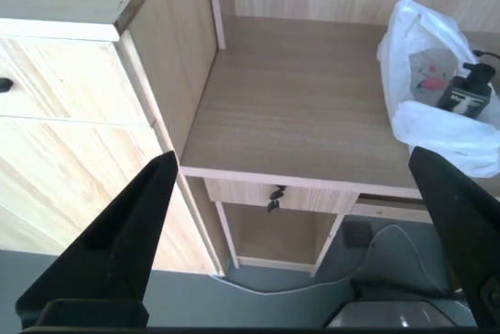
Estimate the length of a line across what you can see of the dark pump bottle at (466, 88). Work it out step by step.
True size ≈ 6.5 cm
Edges: (452, 79), (488, 101)
Apparent size = √((488 - 452)² + (101 - 79)²) = 42 px
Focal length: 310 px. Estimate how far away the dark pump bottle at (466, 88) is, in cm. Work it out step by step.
Distance = focal length · true size / apparent size = 310 · 6.5 / 42 = 48.0 cm
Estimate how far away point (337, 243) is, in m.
1.195
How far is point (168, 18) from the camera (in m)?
0.422
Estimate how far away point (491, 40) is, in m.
0.728
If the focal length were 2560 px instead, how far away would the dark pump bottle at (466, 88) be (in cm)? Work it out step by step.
Distance = focal length · true size / apparent size = 2560 · 6.5 / 42 = 396.2 cm
